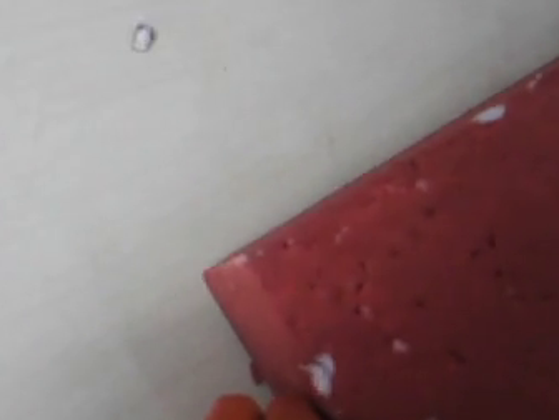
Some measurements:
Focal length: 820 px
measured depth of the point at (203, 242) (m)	0.15
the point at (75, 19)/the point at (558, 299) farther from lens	point at (75, 19)
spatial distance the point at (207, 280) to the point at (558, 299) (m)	0.06
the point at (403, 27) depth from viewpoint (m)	0.17
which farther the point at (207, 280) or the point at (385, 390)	point at (207, 280)
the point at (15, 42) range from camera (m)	0.15
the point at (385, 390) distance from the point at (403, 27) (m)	0.08
